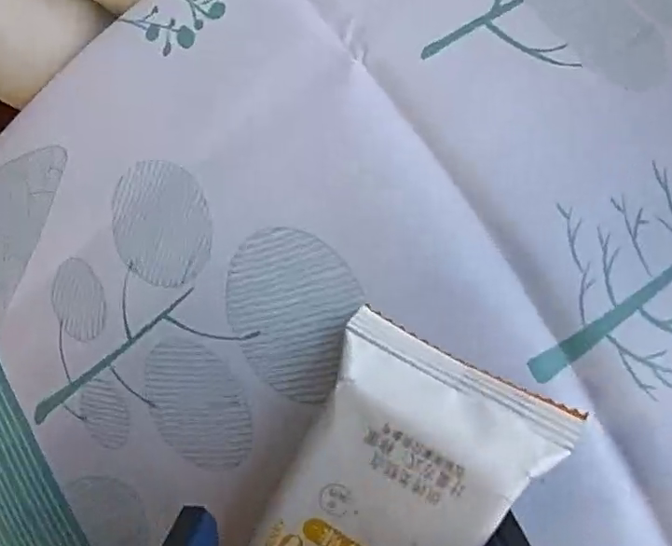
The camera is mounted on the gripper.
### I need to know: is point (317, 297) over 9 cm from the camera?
Yes

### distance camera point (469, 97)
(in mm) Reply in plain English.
The camera is separated from point (469, 97) by 129 mm.

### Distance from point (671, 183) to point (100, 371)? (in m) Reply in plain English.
Going straight from point (100, 371) to point (671, 183) covers 0.154 m.

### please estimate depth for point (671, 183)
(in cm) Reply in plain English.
Measured from the camera, point (671, 183) is 11.6 cm away.

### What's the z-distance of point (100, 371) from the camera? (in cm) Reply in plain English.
The camera sees point (100, 371) at a depth of 14.7 cm.

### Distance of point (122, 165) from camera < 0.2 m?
Yes

